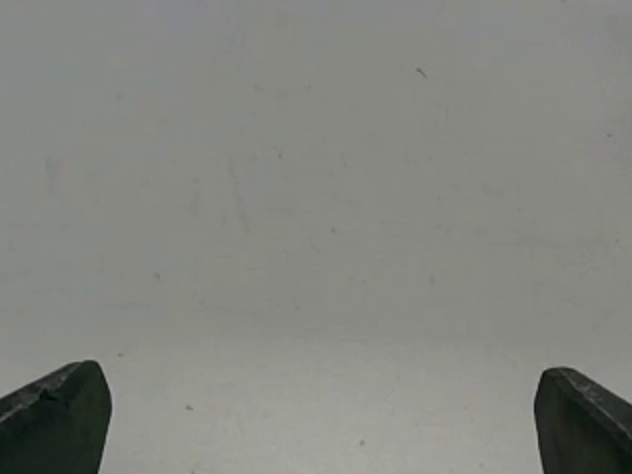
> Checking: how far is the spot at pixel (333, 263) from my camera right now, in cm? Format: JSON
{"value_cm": 48.0}
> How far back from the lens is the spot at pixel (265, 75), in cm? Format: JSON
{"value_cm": 55.3}
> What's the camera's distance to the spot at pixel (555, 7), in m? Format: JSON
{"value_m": 0.662}
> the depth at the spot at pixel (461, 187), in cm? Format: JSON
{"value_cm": 53.3}
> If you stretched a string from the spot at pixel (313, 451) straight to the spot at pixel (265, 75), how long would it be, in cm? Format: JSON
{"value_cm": 26.8}
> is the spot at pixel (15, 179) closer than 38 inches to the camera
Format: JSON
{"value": true}
